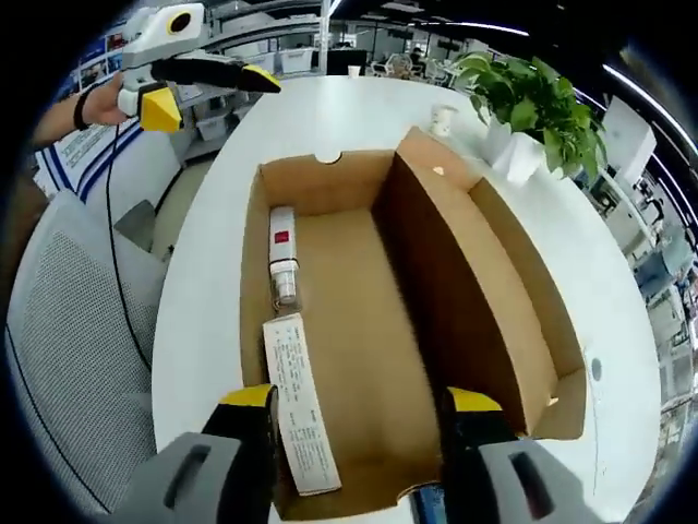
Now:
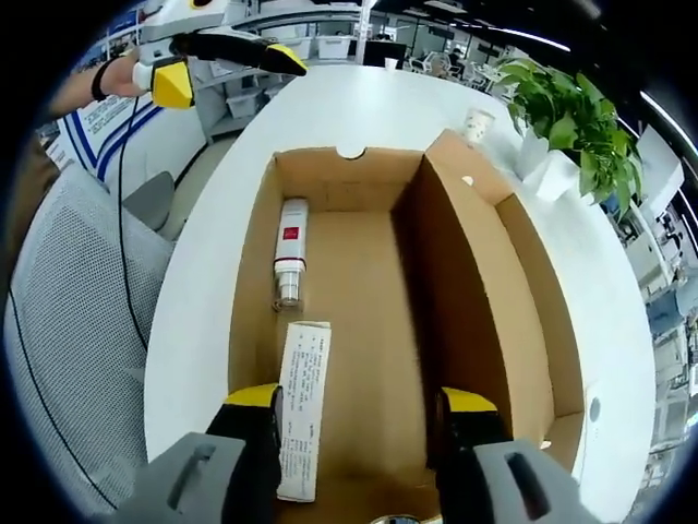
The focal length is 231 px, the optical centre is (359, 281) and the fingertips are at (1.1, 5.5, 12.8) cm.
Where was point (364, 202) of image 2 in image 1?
[345, 202]
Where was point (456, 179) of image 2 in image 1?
[428, 171]
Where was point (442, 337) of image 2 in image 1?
[435, 318]
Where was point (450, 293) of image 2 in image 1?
[438, 274]
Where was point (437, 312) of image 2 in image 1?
[428, 295]
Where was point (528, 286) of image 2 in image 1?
[512, 264]
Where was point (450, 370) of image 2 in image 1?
[448, 349]
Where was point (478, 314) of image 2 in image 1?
[469, 294]
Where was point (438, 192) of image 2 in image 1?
[414, 185]
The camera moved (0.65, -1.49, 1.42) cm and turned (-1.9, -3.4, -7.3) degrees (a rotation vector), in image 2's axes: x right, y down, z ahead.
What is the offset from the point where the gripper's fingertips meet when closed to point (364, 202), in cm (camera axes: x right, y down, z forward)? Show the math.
Match in image 1: (345, 202)
Lens distortion: small
Corrected for the turn = (345, 202) rotated by (1.9, 3.4, 7.3) degrees = (369, 193)
Parallax in y = 193 - 202 = -9 px, too small to triangulate
Depth ~ 25.4 cm
Right of the camera ~ 0.6 cm
Down from the camera ~ -9.1 cm
From the fingertips = (right, down, depth) - fingertips = (0.6, -9.1, 25.4) - (1.1, 5.5, 12.8) = (-0.5, -14.6, 12.6) cm
Between the fingers? no
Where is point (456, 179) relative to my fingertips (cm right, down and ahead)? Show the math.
Match in image 1: (428, 171)
Lens distortion: too large to triangulate
Depth ~ 21.4 cm
Right of the camera ~ 10.4 cm
Down from the camera ~ -11.0 cm
From the fingertips = (right, down, depth) - fingertips = (10.4, -11.0, 21.4) - (1.1, 5.5, 12.8) = (9.3, -16.5, 8.6) cm
Between the fingers? no
